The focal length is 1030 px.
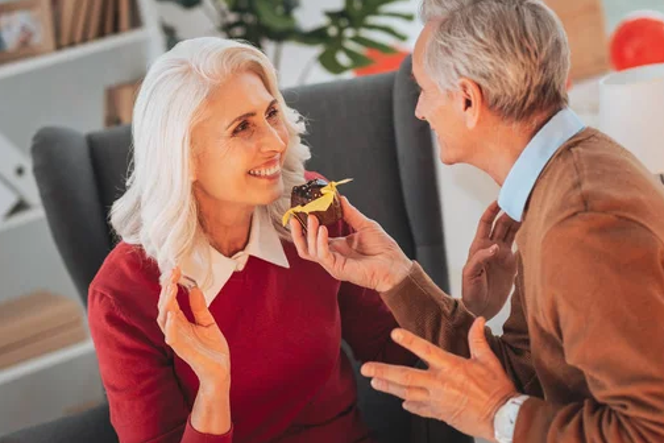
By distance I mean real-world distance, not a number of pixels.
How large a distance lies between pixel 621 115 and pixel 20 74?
215 centimetres

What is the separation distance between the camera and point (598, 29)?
4.38 m

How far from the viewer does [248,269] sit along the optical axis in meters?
1.78

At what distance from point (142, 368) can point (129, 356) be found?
1.1 inches

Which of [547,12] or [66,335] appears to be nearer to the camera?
[547,12]

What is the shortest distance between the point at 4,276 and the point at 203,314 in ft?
7.05

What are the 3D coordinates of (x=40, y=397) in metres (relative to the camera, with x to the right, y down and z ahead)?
(-0.99, 0.60, 3.49)

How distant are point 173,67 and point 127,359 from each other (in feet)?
1.54

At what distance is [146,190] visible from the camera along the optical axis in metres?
1.69

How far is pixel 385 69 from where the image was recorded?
13.4 ft

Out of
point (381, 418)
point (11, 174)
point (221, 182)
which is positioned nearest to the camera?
point (221, 182)

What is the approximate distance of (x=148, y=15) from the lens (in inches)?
129

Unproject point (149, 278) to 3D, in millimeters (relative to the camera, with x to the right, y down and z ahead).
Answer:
(-302, 95, 1706)

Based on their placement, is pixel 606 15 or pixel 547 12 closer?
pixel 547 12

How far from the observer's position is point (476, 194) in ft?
10.3

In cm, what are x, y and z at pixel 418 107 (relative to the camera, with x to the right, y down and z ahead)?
(12, -16, 148)

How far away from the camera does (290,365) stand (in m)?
1.77

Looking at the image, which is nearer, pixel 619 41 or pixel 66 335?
pixel 66 335

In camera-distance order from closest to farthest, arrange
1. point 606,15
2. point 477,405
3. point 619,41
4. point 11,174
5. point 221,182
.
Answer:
point 477,405 → point 221,182 → point 11,174 → point 619,41 → point 606,15

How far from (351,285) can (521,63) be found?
69 cm

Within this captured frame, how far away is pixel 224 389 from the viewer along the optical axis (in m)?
1.55

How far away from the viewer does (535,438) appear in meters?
1.28

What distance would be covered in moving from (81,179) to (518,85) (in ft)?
3.52
